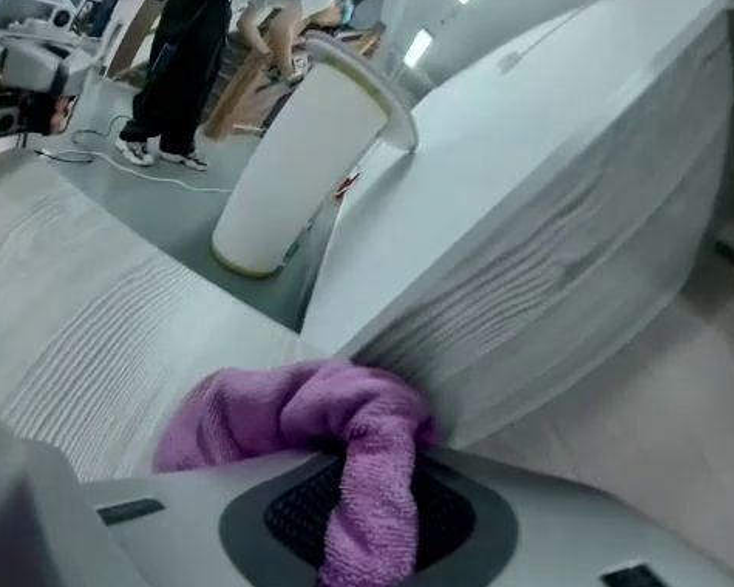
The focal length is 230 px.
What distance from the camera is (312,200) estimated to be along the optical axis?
2.446 ft

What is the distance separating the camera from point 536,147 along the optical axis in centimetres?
27.0

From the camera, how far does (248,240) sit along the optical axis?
753 mm

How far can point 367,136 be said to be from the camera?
650mm

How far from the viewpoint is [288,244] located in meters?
0.83

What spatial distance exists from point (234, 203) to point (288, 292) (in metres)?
0.39

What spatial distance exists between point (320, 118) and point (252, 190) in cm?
30.4

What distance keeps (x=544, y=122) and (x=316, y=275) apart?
1.02 meters

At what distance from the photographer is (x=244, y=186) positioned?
0.69 metres

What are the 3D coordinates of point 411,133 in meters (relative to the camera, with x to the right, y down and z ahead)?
(0.148, -0.557, 0.722)

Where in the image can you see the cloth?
[326,424]

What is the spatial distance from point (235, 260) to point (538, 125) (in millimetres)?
910

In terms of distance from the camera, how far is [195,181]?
1.01 meters

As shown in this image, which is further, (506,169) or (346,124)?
(346,124)

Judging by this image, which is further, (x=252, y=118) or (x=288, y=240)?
(x=252, y=118)

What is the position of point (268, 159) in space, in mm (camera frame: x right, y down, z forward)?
(-305, -414, 647)

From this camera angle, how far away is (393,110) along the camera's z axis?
1.936 feet

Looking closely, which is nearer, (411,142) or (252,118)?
(411,142)
